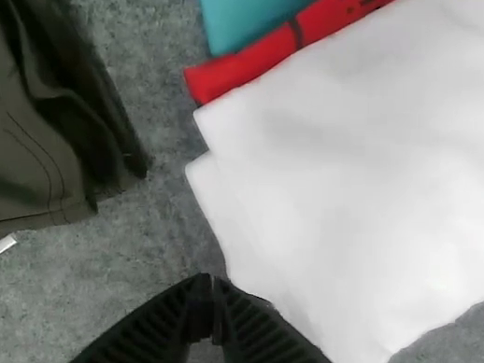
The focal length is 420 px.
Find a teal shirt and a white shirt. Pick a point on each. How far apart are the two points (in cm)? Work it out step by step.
Teal shirt: pixel (249, 13), depth ≈ 17.0 cm
White shirt: pixel (371, 181), depth ≈ 16.1 cm
Offset in the image plane ≈ 8.2 cm
Depth offset = 17.0 - 16.1 = 0.9 cm
Total distance = √(offset in the image plane² + depth offset²) = √(8.2² + 0.9²) = 8.2 cm
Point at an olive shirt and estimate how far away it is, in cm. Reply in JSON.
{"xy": [7, 117], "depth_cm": 20.9}
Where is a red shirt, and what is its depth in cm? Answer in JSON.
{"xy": [259, 60], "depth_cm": 16.3}
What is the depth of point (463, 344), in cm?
25.5
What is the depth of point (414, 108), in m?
0.155
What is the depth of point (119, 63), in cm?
20.4
